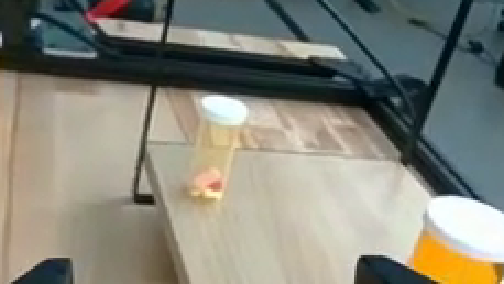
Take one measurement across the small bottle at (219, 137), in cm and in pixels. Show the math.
Physical span ≈ 6.3 cm
Edges: (210, 198), (226, 98)
Span in the image = sqrt((226 - 210)^2 + (198 - 98)^2) = 101 px
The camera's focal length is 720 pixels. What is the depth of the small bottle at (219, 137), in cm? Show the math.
Depth = focal length * physical span / span in the image = 720 * 6.3 / 101 = 44.9 cm
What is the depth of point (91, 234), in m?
0.463
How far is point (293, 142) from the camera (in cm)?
64.4
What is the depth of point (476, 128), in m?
3.191
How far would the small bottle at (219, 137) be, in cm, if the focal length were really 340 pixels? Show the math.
Depth = focal length * physical span / span in the image = 340 * 6.3 / 101 = 21.2 cm
